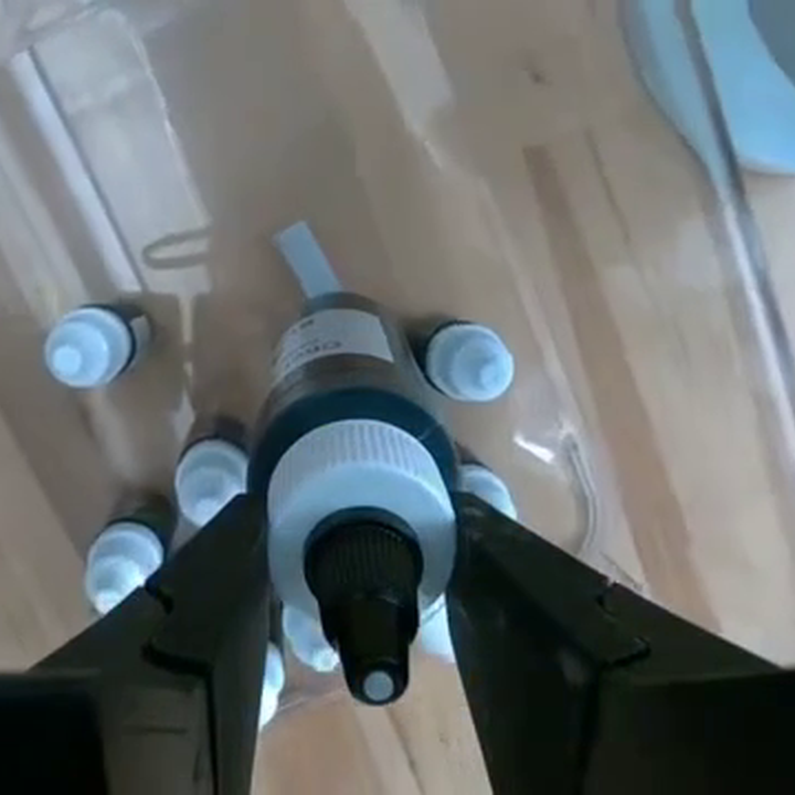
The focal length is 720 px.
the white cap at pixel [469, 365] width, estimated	2.1 cm
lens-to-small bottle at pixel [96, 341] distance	15.3 cm
